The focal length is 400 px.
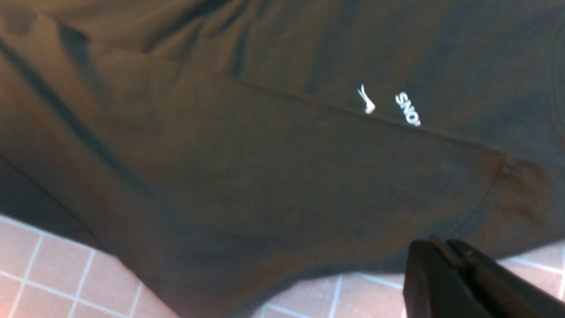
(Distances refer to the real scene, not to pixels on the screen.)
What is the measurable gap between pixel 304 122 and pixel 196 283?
15.0 cm

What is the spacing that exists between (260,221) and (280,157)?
0.173 feet

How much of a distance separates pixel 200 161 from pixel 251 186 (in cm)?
4.8

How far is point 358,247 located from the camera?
29.2 centimetres

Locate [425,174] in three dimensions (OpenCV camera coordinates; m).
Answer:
(0.100, 0.006, 0.297)

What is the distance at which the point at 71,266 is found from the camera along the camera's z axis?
12.70 inches

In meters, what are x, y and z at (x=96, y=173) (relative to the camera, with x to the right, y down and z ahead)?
(-0.163, 0.006, 0.337)

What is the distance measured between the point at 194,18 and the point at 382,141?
0.198 metres

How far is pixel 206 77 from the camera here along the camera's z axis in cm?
34.2

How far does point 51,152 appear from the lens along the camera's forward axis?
348 mm

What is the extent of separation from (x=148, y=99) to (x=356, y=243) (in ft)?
0.696

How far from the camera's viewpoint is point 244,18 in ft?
1.145

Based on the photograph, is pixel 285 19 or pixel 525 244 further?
pixel 285 19

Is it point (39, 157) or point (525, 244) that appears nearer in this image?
point (525, 244)

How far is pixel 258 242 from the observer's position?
0.997ft

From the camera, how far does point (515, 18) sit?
1.036 feet

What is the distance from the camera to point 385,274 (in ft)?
0.939

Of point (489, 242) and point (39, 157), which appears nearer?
point (489, 242)

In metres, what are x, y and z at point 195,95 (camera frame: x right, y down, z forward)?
(-0.081, -0.060, 0.340)

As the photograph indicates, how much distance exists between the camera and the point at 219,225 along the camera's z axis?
311 mm

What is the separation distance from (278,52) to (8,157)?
0.254 meters
